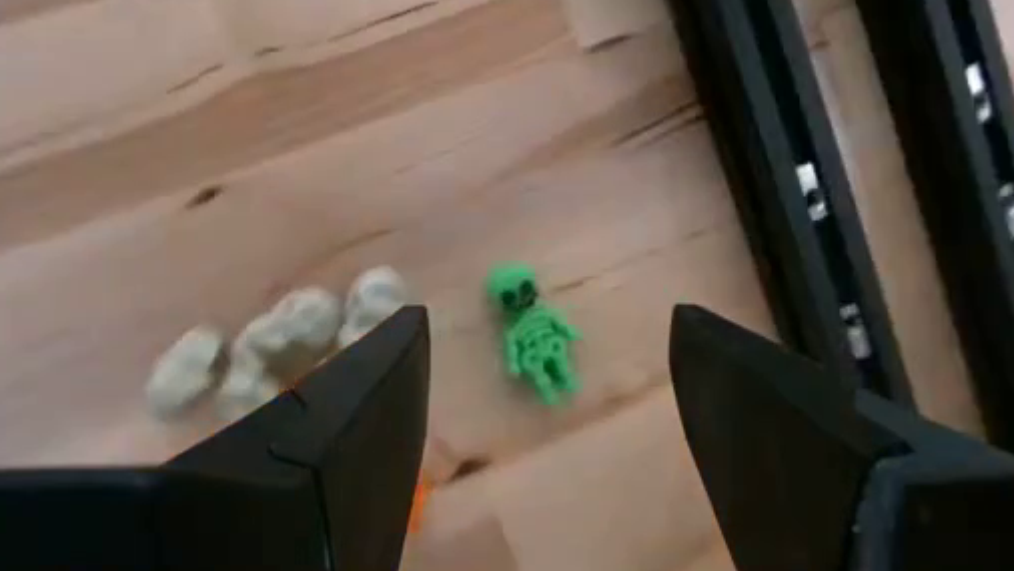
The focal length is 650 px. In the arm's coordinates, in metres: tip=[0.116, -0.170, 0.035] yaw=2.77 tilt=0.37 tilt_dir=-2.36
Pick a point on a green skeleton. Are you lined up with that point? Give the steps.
Green skeleton: at (534, 335)
Going straight down, the gripper lands at: (515, 293)
Error right in the picture ≈ 0.005 m
Error up in the picture ≈ -0.009 m
Picture right, in the arm's axes = (cos(yaw), sin(yaw)) = (cos(2.77), sin(2.77)) = (-0.932, 0.363)
Picture up, in the arm's axes = (-sin(yaw), cos(yaw)) = (-0.363, -0.932)
Move = error right × picture right + error up × picture up = 0.005 × (-0.932, 0.363) + (-0.009) × (-0.363, -0.932) = (-0.001, 0.010) m
Target = tip + move = (0.116, -0.170) + (-0.001, 0.010) = (0.115, -0.160) m
Length of the move = √((-0.001)² + 0.010²) = 0.010 m
Lined up (within 0.02 m)? 0.010 < 0.02, so yes
